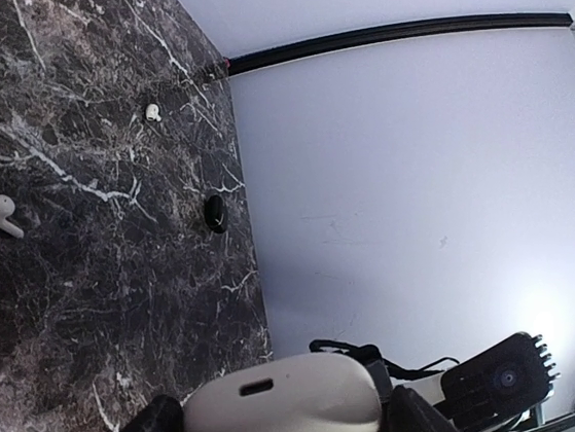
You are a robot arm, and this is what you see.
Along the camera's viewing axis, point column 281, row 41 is 76 centimetres out.
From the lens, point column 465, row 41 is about 73 centimetres away.
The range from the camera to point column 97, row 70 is 28 centimetres.
